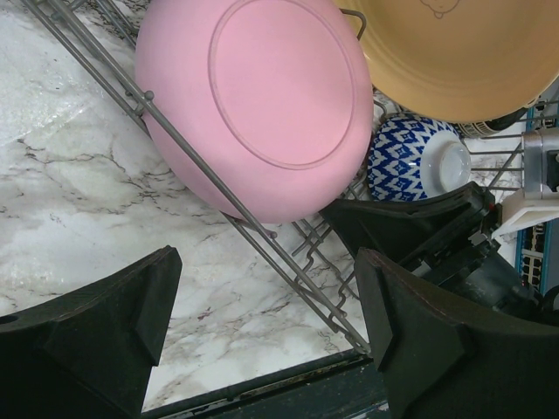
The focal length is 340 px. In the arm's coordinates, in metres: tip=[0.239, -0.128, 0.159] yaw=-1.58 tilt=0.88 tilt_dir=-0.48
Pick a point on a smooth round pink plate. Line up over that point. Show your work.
Smooth round pink plate: at (260, 80)
Where the gripper would land: (187, 217)
Error right in the picture ≈ 0.036 m
Error up in the picture ≈ 0.097 m
Picture right, in the arm's axes = (cos(yaw), sin(yaw)) = (cos(-1.58), sin(-1.58)) = (-0.009, -1.000)
Picture up, in the arm's axes = (-sin(yaw), cos(yaw)) = (1.000, -0.009)
Move = error right × picture right + error up × picture up = 0.036 × (-0.009, -1.000) + 0.097 × (1.000, -0.009) = (0.097, -0.037) m
Goal = tip + move = (0.239, -0.128) + (0.097, -0.037) = (0.336, -0.165) m
Distance to move = √(0.097² + (-0.037)²) = 0.104 m
Lined up to begin with (within 0.02 m)? 0.104 ≥ 0.02, so no
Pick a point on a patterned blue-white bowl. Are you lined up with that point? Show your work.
Patterned blue-white bowl: at (420, 161)
Where the gripper would land: (187, 217)
Error right in the picture ≈ 0.200 m
Error up in the picture ≈ 0.048 m
Picture right, in the arm's axes = (cos(yaw), sin(yaw)) = (cos(-1.58), sin(-1.58)) = (-0.009, -1.000)
Picture up, in the arm's axes = (-sin(yaw), cos(yaw)) = (1.000, -0.009)
Move = error right × picture right + error up × picture up = 0.200 × (-0.009, -1.000) + 0.048 × (1.000, -0.009) = (0.046, -0.200) m
Goal = tip + move = (0.239, -0.128) + (0.046, -0.200) = (0.285, -0.328) m
Distance to move = √(0.046² + (-0.200)²) = 0.205 m
Lined up (within 0.02 m)? 0.205 ≥ 0.02, so no
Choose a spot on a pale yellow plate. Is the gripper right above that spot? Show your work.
Pale yellow plate: at (455, 60)
Where the gripper would land: (187, 217)
Error right in the picture ≈ 0.183 m
Error up in the picture ≈ 0.123 m
Picture right, in the arm's axes = (cos(yaw), sin(yaw)) = (cos(-1.58), sin(-1.58)) = (-0.009, -1.000)
Picture up, in the arm's axes = (-sin(yaw), cos(yaw)) = (1.000, -0.009)
Move = error right × picture right + error up × picture up = 0.183 × (-0.009, -1.000) + 0.123 × (1.000, -0.009) = (0.121, -0.184) m
Goal = tip + move = (0.239, -0.128) + (0.121, -0.184) = (0.360, -0.312) m
Distance to move = √(0.121² + (-0.184)²) = 0.220 m
Lined up (within 0.02 m)? 0.220 ≥ 0.02, so no
